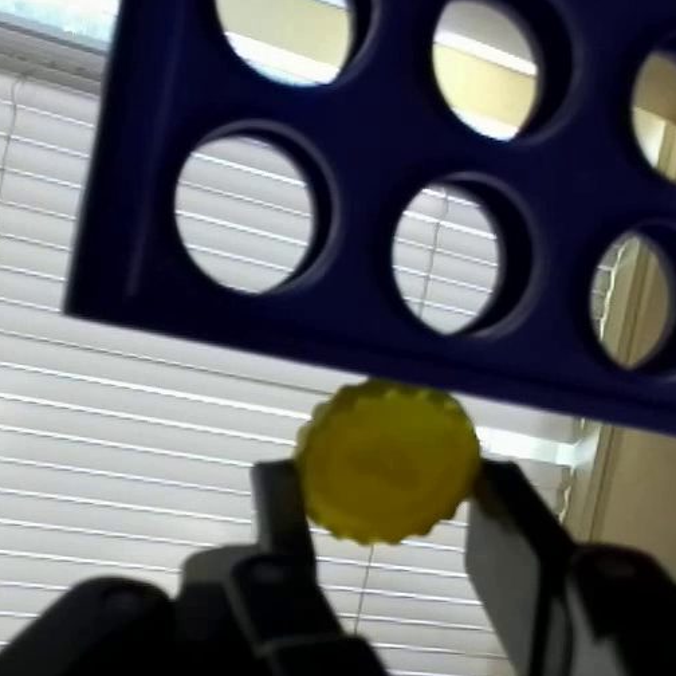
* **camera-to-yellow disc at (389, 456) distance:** 16.0 cm
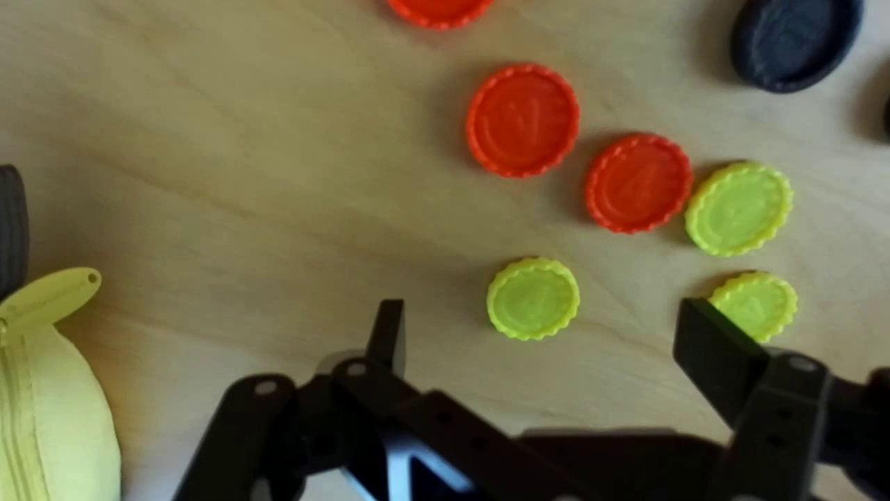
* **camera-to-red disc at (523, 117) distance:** 14.2 cm
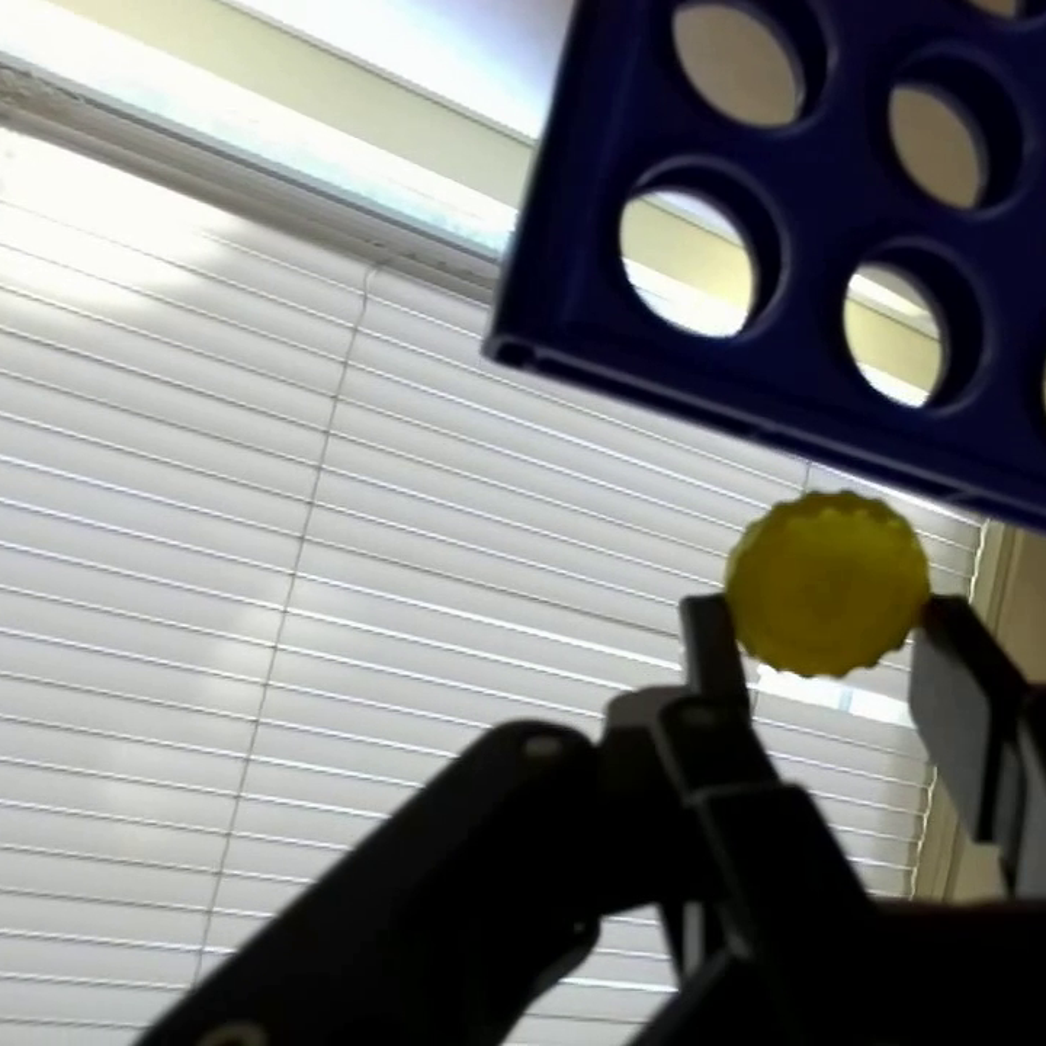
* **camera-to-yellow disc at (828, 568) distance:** 15.9 cm
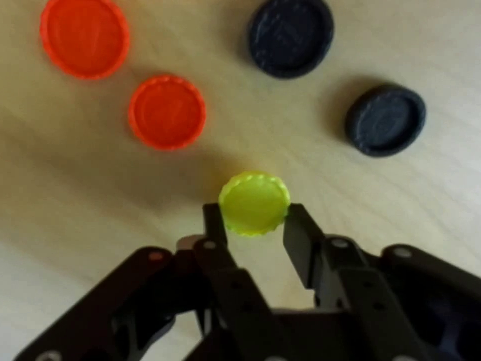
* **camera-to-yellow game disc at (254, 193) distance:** 15.7 cm
